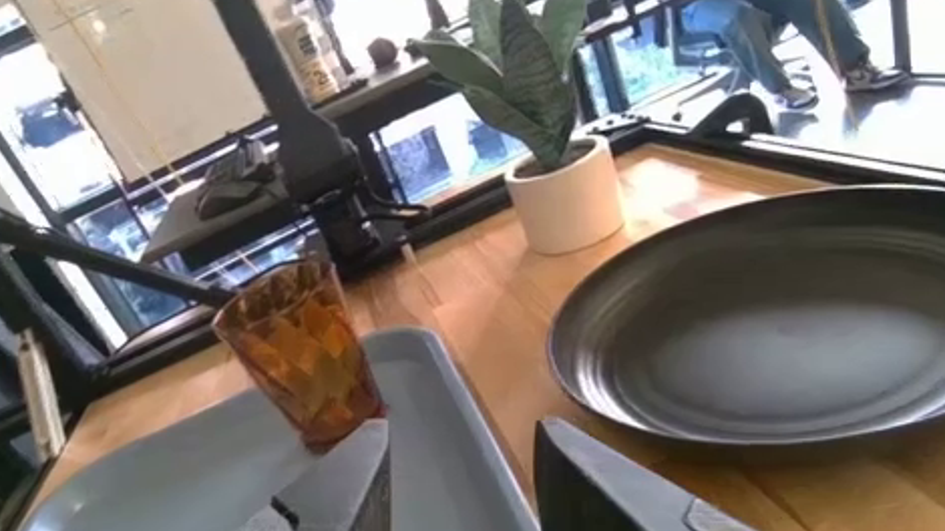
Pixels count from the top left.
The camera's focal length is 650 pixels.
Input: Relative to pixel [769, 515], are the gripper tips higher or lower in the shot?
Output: higher
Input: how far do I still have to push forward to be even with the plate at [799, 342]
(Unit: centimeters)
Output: approximately 24.7 centimeters
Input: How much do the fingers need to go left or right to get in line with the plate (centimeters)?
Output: 21.1 centimeters right
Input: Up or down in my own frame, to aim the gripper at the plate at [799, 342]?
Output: down
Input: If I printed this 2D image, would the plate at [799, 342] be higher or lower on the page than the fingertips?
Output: higher
